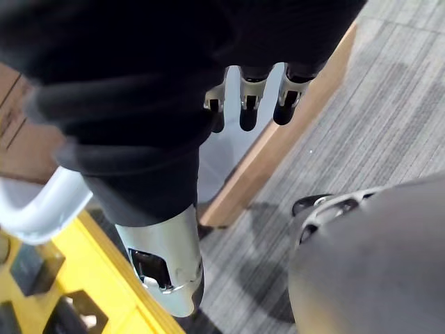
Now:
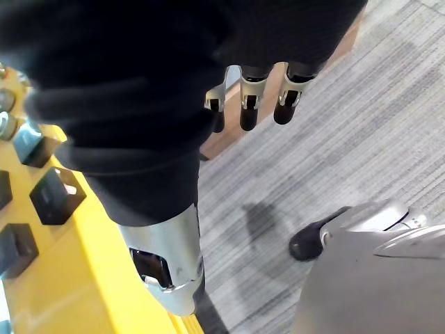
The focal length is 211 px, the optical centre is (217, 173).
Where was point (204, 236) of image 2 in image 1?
[250, 323]
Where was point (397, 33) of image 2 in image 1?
[383, 56]
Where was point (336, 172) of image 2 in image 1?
hidden
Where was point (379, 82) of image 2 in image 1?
[385, 108]
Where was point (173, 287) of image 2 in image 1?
on the gripper
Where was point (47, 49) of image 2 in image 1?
on the gripper
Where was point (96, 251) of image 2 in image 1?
out of view
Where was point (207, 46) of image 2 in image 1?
on the gripper
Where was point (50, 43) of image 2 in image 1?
on the gripper
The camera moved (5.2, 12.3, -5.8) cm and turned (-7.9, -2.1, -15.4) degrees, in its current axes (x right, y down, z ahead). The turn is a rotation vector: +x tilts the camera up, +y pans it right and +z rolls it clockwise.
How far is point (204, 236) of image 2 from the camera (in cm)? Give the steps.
Same point in image 1: (250, 323)
Lens distortion: small
With the camera's turn undone = (250, 323) rotated by (7.9, 2.1, 15.4) degrees = (221, 287)
Parallax in y = 287 - 236 = 51 px
Pixels from centre = 287 - 173 = 114 px
Depth = (focal length × move down - pixels from centre × move ahead) / parallax = (211 × 12.3 - 114 × (-5.8)) / 51 = (2595.3 - (-661.2)) / 51 = 3256.5 / 51 = 63.9 cm
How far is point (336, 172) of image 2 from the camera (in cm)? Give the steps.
Same point in image 1: hidden, so can't triangulate
Depth ≈ 54.3 cm
